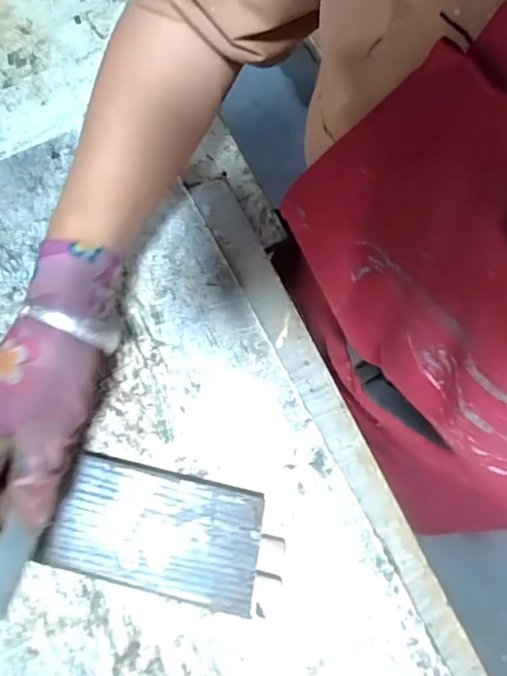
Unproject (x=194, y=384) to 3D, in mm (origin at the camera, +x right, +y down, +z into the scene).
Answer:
(-44, 30, 378)

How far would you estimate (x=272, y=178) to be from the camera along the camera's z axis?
0.511 meters

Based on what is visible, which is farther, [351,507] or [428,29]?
[351,507]

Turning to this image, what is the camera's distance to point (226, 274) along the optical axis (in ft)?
1.300

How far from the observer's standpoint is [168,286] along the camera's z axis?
387mm

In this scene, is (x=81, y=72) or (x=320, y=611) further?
(x=81, y=72)

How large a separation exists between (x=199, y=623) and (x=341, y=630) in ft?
0.283

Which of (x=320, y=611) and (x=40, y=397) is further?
(x=320, y=611)

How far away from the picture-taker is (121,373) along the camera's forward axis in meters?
0.373

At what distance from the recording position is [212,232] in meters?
0.399

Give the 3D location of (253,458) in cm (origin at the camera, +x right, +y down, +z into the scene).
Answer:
(-0.3, 7.7, 37.6)

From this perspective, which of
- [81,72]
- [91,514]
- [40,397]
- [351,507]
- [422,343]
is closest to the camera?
[422,343]

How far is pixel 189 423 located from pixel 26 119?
299 mm

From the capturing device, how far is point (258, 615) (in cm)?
36.0

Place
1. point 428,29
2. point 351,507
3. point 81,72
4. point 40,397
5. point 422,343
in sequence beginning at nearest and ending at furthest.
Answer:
point 428,29
point 422,343
point 40,397
point 351,507
point 81,72

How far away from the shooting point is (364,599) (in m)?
0.372

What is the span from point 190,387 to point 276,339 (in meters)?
0.073

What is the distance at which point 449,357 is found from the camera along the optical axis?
0.668 ft

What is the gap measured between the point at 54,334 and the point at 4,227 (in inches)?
6.89

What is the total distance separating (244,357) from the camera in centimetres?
38.4

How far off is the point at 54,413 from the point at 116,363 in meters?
0.120

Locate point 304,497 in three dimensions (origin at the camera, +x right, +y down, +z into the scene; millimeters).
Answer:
(30, 99, 375)

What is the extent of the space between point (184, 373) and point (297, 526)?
12.0 centimetres
